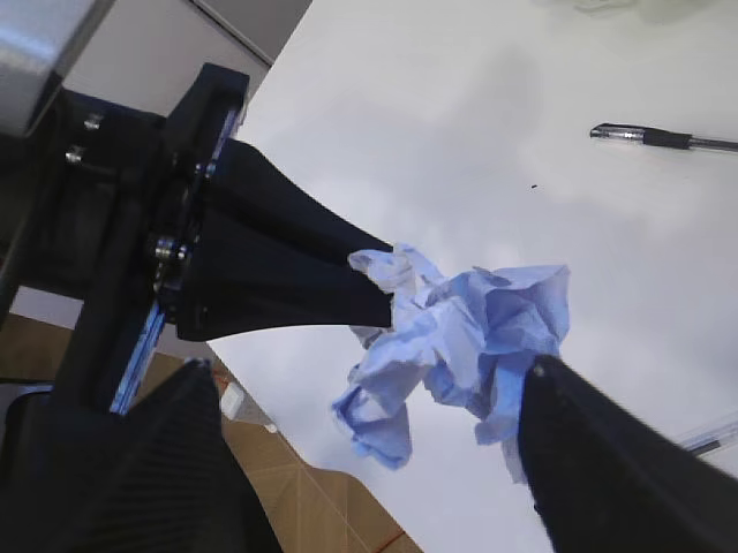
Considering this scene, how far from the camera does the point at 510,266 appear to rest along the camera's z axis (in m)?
0.438

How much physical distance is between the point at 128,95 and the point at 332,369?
3.312 feet

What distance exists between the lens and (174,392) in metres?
0.100

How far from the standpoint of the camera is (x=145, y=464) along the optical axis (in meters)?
0.084

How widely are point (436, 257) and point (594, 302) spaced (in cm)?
14.1

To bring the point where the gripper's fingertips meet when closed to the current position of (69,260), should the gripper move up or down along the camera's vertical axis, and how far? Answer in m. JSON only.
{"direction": "up", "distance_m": 0.023}

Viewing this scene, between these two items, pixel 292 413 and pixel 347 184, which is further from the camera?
pixel 347 184

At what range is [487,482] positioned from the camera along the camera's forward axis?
15.30 inches

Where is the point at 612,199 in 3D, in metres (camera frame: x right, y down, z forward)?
(0.173, -0.039, 0.408)

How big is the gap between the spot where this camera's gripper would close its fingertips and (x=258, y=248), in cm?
8.3

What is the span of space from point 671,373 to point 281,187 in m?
0.273

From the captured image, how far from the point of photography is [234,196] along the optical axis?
0.190 m

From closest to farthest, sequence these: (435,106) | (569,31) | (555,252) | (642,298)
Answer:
(642,298) < (555,252) < (569,31) < (435,106)

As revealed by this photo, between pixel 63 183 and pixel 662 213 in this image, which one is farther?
pixel 662 213

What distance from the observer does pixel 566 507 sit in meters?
0.097

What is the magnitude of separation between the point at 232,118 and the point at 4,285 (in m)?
0.100

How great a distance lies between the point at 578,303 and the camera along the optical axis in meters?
0.394

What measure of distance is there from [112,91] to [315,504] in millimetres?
1154

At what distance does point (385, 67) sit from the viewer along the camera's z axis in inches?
24.66

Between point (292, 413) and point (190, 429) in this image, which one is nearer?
point (190, 429)

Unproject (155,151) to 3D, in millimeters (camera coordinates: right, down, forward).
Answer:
(-65, -31, 170)

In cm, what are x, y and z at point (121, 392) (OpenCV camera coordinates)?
(-7.5, 4.2, 17.1)

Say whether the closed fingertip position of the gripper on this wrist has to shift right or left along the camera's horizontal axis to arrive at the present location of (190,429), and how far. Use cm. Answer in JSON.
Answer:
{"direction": "left", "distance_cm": 3.1}

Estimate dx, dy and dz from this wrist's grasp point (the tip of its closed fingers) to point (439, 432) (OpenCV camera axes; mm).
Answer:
(52, 108, 302)

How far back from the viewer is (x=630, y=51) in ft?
1.460

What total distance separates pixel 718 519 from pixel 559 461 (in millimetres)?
36

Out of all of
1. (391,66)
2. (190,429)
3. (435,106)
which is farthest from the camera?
(391,66)
